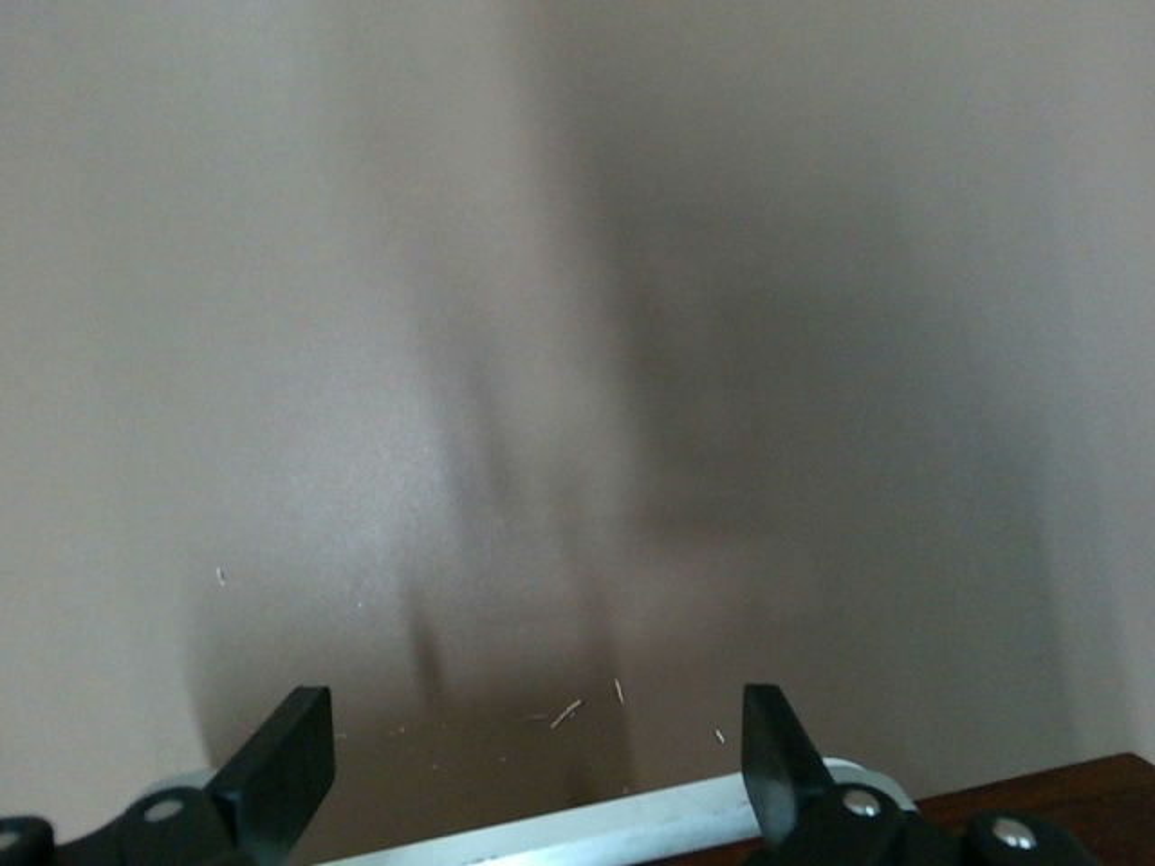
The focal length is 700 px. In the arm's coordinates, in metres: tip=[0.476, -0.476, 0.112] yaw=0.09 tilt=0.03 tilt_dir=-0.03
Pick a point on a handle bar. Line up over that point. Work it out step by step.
Handle bar: at (596, 829)
Where the gripper would land: (548, 566)
Error right in the image ~ 0.012 m
Error up in the image ~ -0.016 m
Image right, in the arm's axes = (cos(yaw), sin(yaw)) = (cos(0.09), sin(0.09)) = (0.996, 0.090)
Image up, in the arm's axes = (-sin(yaw), cos(yaw)) = (-0.090, 0.996)
Move = error right * image right + error up * image up = 0.012 * (0.996, 0.090) + (-0.016) * (-0.090, 0.996) = (0.013, -0.015) m
Goal = tip + move = (0.476, -0.476) + (0.013, -0.015) = (0.489, -0.491) m
Length of the move = sqrt(0.013**2 + (-0.015)**2) = 0.01985 m
Lined up before the move (within 0.02 m)? 0.01985 < 0.02, so yes
